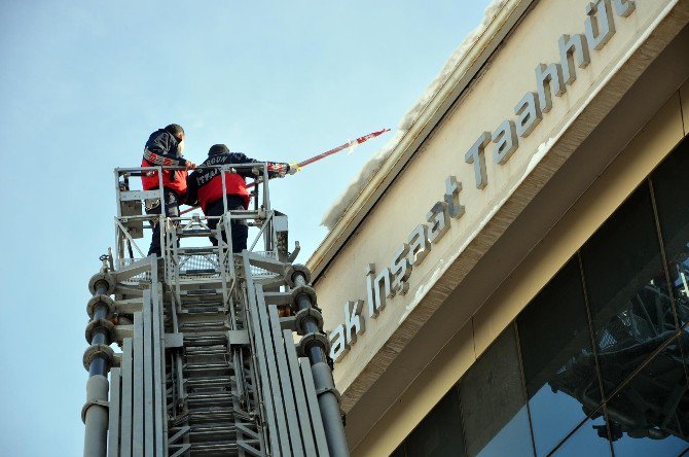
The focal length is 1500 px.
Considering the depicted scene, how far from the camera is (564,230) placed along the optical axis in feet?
62.1

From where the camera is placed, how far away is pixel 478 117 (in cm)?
1952

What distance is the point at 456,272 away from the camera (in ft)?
63.6

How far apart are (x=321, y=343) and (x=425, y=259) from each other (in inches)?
249

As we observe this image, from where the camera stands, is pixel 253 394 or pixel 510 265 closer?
pixel 253 394

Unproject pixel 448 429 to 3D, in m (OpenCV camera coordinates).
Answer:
(1.42, 2.74, 20.41)

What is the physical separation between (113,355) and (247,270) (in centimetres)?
185

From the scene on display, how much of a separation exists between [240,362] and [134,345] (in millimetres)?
1136

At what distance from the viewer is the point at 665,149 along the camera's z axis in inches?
687

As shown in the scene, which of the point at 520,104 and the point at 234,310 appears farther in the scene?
the point at 520,104

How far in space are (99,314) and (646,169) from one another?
6830mm

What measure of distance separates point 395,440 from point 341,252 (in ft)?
9.78

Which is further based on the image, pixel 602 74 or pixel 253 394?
pixel 602 74

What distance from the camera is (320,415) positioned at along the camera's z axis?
41.0ft

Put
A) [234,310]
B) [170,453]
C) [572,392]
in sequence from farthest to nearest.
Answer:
1. [572,392]
2. [234,310]
3. [170,453]

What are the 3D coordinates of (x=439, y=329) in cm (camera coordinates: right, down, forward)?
(130, 138, 2044)

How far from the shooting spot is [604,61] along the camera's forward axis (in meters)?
17.3

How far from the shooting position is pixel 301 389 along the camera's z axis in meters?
12.7

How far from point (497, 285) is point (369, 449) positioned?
3.58 metres

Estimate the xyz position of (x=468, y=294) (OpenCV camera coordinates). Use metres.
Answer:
(1.66, 0.89, 20.02)

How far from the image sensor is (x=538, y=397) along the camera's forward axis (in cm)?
1853

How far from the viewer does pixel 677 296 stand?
16.7 meters

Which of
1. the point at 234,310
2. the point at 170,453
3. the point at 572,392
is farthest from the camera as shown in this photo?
the point at 572,392
